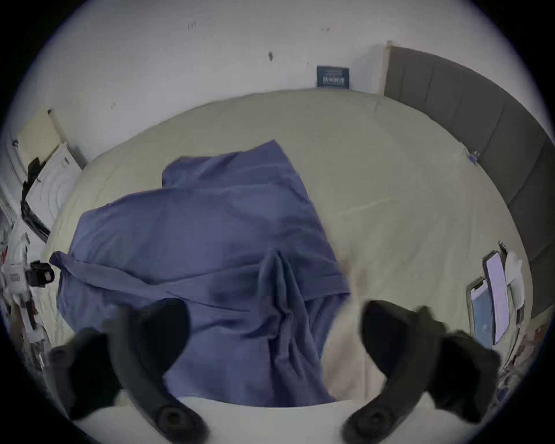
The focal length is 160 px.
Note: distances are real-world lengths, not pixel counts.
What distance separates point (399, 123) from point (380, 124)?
0.266ft

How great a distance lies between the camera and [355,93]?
1.736ft

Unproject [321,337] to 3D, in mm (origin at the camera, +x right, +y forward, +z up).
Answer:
(39, 119, -102)

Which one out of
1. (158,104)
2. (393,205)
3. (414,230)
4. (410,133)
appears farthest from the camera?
(158,104)

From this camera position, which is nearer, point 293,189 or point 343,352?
point 343,352

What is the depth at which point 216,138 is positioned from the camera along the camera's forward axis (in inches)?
13.42

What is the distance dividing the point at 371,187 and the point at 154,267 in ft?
1.134

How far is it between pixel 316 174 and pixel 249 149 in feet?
0.457

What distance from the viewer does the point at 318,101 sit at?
1.463 ft

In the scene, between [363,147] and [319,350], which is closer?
[319,350]

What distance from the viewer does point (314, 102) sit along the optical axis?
43.8 cm

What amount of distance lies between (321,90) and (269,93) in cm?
23.7

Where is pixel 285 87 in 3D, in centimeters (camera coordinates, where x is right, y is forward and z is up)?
(3.9, 65.2, 67.8)

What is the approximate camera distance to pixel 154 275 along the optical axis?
0.634 ft

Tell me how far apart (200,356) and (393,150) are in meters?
0.440

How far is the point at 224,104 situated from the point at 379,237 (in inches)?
28.17

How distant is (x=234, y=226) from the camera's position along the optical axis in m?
0.187

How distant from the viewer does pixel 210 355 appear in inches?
4.79

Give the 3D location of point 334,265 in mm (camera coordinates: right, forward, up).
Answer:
(56, 150, -42)

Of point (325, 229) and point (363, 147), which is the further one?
point (363, 147)

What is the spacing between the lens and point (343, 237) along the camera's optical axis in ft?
0.573

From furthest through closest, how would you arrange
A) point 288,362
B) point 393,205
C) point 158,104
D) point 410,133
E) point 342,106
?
point 158,104 > point 342,106 > point 410,133 > point 393,205 > point 288,362

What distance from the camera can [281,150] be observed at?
0.256 m
